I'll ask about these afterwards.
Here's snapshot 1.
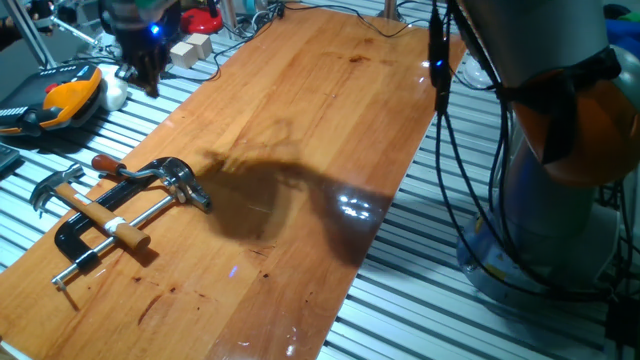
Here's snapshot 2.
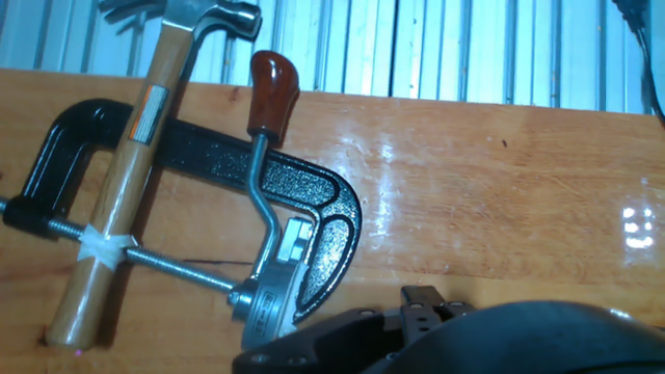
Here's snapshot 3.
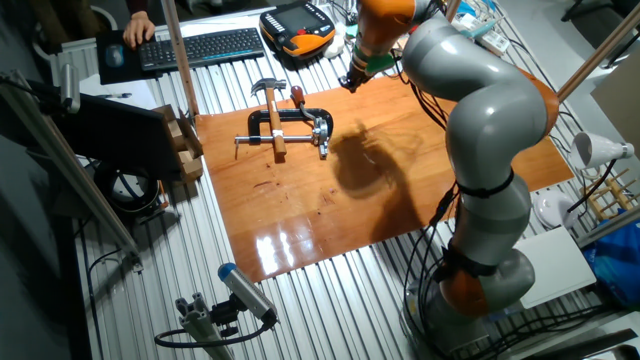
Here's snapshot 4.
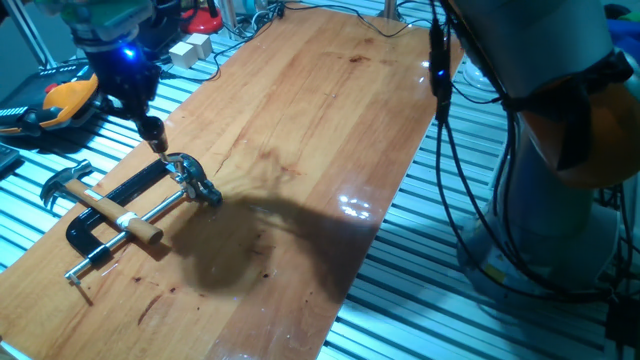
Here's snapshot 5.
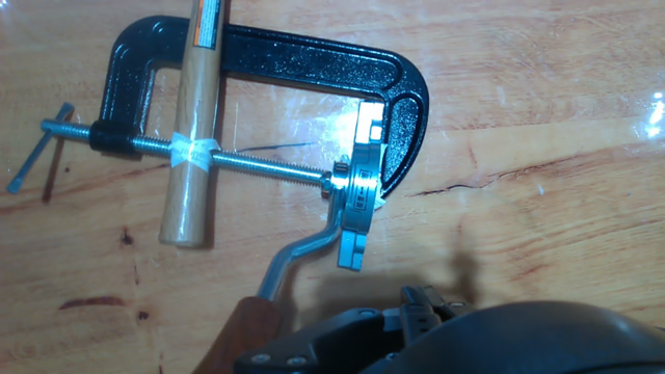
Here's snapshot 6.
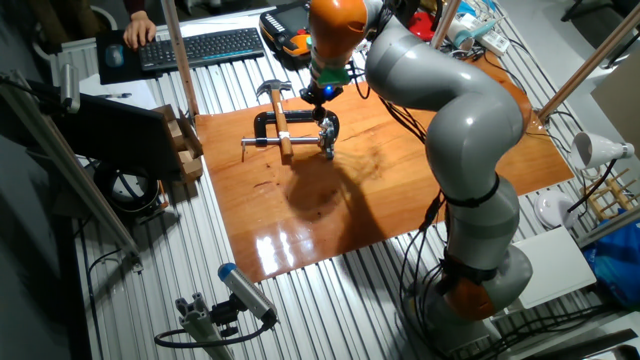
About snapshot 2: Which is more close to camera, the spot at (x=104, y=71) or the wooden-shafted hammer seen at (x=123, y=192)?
The wooden-shafted hammer seen at (x=123, y=192).
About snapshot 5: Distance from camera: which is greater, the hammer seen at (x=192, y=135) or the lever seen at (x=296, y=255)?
The hammer.
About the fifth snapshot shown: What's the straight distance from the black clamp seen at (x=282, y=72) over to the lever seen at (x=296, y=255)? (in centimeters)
About 19.5cm.
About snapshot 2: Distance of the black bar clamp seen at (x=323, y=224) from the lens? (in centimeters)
About 41.8cm.
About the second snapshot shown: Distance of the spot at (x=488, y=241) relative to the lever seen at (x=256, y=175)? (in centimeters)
About 21.9cm.
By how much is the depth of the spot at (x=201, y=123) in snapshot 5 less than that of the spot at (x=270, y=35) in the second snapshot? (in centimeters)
6.1cm.
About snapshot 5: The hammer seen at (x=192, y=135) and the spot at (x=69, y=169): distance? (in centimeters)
About 14.3cm.
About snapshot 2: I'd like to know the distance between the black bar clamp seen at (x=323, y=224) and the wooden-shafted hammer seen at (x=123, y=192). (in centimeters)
About 16.9cm.
